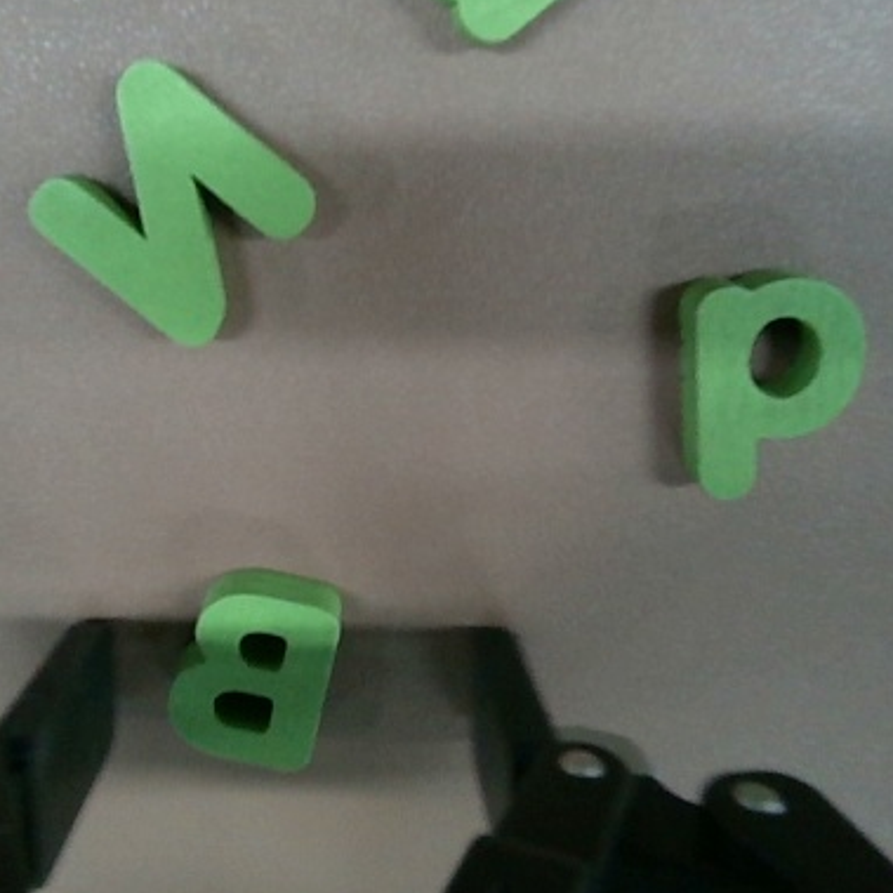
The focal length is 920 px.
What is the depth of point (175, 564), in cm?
15.0
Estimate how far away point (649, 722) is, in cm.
15.6
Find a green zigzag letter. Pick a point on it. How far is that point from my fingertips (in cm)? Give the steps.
Where the fingertips would meet: pixel (287, 703), depth ≈ 16.4 cm
Green zigzag letter: pixel (182, 137), depth ≈ 12.4 cm
Ahead = object depth - fingertip depth = 12.4 - 16.4 = -4.0 cm
Right of the fingertips ≈ -1.2 cm
Down from the fingertips ≈ -9.2 cm
Total distance = √(ahead² + right² + down²) = √((-4.0)² + (-1.2)² + (-9.2)²) = 10.1 cm
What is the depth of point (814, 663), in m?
0.153
